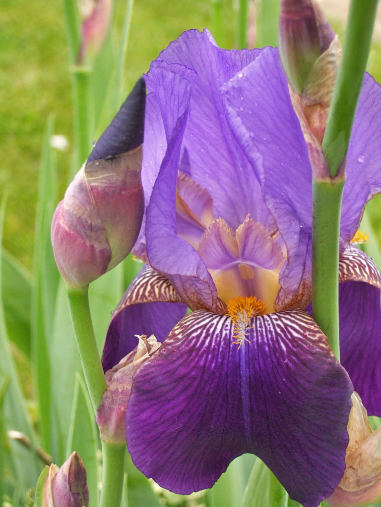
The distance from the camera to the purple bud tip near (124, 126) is 9.2 in.
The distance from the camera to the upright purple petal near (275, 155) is 10.5 in.
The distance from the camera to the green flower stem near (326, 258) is 9.3 in.
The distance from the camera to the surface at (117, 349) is 12.1 in.
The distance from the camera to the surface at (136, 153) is 9.4 in.
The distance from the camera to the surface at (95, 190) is 9.5 in.
